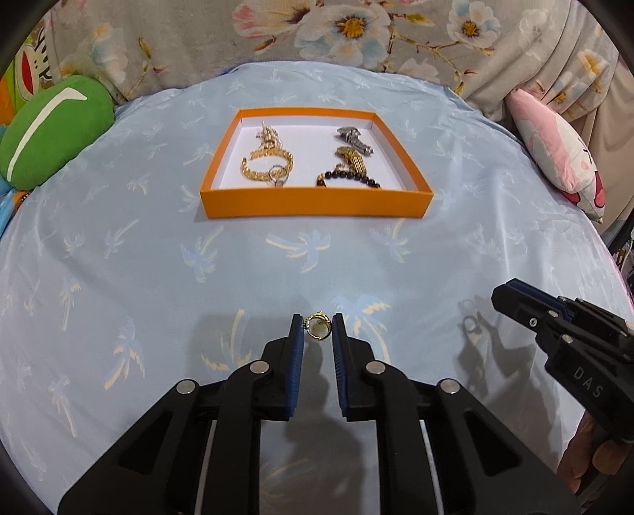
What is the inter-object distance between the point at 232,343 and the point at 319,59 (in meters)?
0.602

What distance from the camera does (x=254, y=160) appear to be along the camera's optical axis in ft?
0.860

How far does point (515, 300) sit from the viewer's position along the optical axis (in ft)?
0.372

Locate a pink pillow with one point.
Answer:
(555,155)

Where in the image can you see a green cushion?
(52, 126)

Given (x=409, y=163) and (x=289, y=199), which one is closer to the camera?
(x=289, y=199)

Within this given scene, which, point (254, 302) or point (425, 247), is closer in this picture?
point (254, 302)

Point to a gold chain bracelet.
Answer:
[264, 165]

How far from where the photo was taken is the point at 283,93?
39.2cm

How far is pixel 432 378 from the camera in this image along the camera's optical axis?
0.439 ft

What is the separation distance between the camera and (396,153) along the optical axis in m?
0.268

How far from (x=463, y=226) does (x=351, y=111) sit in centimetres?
23.2

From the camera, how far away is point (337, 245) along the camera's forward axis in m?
0.196

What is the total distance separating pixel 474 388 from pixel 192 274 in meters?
0.223

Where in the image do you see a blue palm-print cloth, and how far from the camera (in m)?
(158, 277), 0.163 m

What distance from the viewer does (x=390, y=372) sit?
0.241 feet

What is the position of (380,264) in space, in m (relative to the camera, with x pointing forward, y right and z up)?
(0.188, 0.050, -0.005)

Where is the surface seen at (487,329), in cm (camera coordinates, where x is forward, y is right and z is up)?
(15.5, 13.6, -5.8)

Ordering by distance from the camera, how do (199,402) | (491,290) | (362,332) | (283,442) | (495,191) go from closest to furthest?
(199,402) < (283,442) < (362,332) < (491,290) < (495,191)

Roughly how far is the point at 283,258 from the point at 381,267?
3.01 inches

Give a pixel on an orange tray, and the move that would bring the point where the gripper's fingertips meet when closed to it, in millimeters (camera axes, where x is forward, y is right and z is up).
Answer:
[317, 203], offset (71, 0, 80)

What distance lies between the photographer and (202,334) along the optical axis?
0.142m

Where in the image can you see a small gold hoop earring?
(319, 325)
